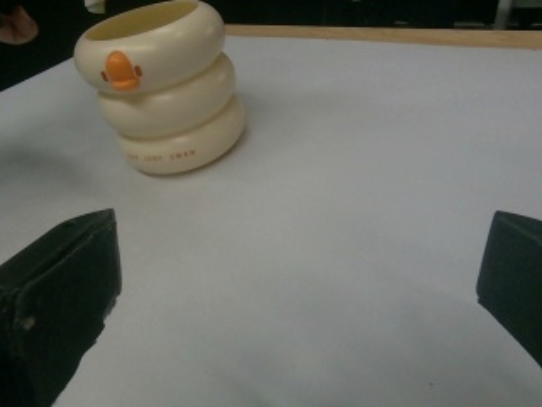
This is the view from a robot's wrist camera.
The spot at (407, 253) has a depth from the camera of 18.7 centimeters.
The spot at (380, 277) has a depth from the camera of 18.0 centimeters.
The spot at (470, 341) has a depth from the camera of 15.0 centimeters.
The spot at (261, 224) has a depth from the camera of 22.1 centimeters.
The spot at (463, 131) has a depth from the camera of 25.5 centimeters.
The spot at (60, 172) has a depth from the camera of 31.0 centimeters.
